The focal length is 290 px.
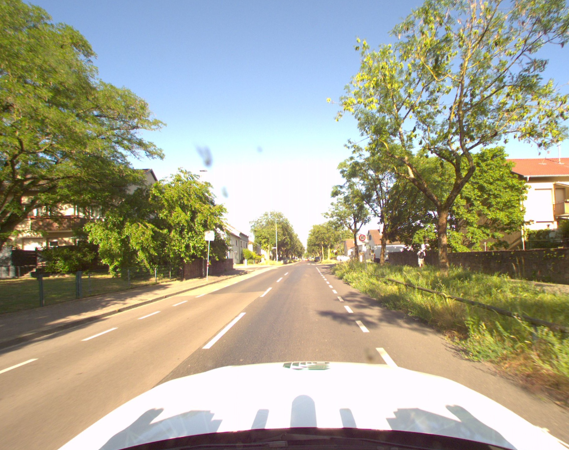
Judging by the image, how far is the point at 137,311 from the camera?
9497 millimetres

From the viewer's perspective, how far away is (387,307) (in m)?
7.92

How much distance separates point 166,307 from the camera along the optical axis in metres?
9.62

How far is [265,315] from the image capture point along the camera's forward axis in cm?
730

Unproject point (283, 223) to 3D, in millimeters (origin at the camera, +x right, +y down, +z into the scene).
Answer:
(-31, -174, 63330)

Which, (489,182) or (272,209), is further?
(272,209)

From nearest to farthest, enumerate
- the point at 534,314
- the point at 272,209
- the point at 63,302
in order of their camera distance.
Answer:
the point at 534,314 → the point at 63,302 → the point at 272,209

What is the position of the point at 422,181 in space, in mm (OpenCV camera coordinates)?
(5362, -1649, 10893)

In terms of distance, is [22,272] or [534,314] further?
[22,272]

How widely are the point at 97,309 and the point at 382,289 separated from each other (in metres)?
9.46

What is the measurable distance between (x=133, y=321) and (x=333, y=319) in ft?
17.1

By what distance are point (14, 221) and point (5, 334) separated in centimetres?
1332

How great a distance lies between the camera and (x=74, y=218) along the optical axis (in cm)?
2341

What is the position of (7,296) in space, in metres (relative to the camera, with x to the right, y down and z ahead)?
(-9.62, 2.51, 10.44)

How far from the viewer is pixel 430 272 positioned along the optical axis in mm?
10169

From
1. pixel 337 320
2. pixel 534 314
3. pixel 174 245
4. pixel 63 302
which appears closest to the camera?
pixel 534 314

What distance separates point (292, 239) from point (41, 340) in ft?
214

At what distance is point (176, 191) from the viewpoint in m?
18.5

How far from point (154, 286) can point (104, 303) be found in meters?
5.59

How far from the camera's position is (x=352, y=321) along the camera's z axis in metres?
6.38

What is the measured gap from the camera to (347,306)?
8304mm

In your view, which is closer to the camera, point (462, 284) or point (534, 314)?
point (534, 314)

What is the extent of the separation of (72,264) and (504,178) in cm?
3142
